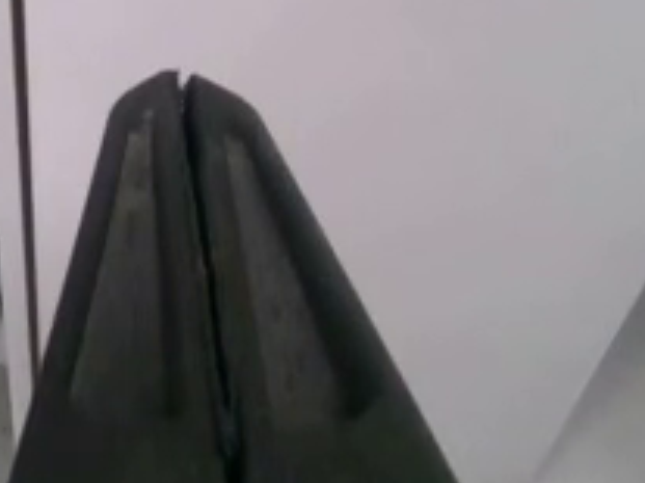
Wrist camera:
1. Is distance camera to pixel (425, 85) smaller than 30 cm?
No
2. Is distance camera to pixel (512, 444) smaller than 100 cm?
Yes
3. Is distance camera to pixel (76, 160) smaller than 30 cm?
No
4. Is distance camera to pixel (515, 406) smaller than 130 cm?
Yes
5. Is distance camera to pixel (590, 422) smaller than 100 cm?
Yes
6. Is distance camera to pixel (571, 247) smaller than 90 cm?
Yes
